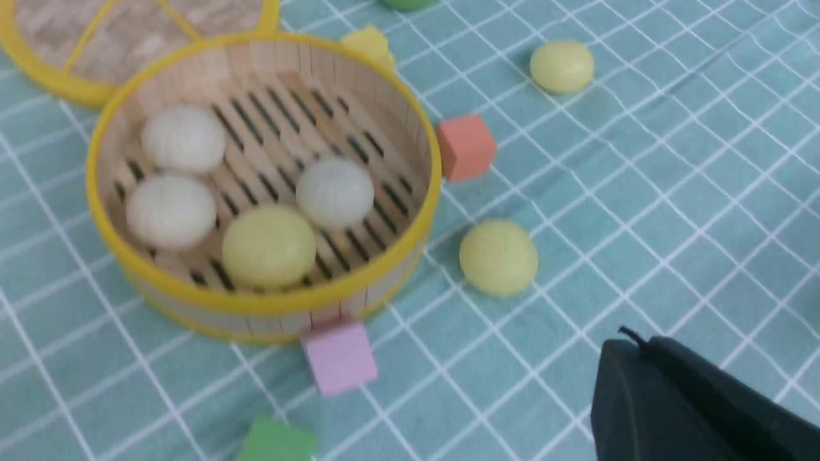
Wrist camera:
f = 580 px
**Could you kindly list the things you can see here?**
Steamer basket, its lid, white and yellowish rounded objects, colored blocks, tiled surface, dark gripper.

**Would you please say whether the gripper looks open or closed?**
It looks closed.

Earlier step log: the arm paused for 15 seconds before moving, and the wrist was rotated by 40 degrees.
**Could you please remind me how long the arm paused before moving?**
The arm paused for 15 seconds before moving.

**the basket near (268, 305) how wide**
215 mm

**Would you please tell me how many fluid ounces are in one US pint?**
There are 16 US fluid ounces in one US pint.

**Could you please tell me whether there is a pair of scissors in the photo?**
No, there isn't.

